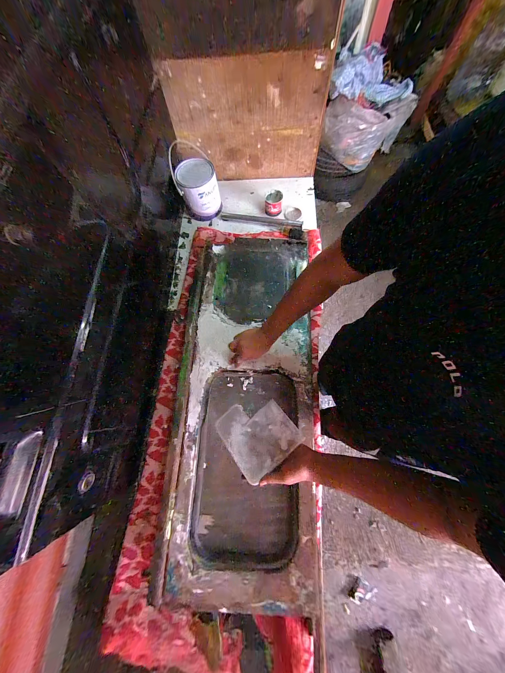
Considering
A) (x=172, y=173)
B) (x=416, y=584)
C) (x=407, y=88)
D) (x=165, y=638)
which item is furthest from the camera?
(x=407, y=88)

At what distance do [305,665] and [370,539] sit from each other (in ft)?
2.62

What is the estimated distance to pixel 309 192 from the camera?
88.6 centimetres

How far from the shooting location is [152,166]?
69.3 centimetres

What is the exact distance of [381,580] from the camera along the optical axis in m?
1.06

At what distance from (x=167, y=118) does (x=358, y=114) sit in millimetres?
1112

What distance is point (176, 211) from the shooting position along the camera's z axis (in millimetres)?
817

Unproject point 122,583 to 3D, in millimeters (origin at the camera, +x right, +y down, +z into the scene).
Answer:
(-325, 617, 530)

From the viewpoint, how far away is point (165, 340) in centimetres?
70.8

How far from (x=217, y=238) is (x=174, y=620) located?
1.08 meters

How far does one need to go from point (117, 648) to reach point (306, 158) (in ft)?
5.04

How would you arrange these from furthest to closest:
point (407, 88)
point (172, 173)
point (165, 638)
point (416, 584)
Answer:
point (407, 88)
point (416, 584)
point (172, 173)
point (165, 638)

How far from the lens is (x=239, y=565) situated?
1.606 feet

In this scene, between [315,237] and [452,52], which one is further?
[452,52]

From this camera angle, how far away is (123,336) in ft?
2.17

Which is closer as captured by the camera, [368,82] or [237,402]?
[237,402]

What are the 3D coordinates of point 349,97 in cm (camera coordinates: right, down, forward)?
(52.2, -128.5, 113.6)

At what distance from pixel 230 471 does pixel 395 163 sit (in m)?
2.13

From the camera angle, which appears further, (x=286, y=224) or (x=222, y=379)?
(x=286, y=224)

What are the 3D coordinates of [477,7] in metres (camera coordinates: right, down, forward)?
(1.171, -1.714, 1.102)

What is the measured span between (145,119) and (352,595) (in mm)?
2202

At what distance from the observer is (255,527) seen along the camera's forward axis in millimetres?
513

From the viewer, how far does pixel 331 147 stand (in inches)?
50.14
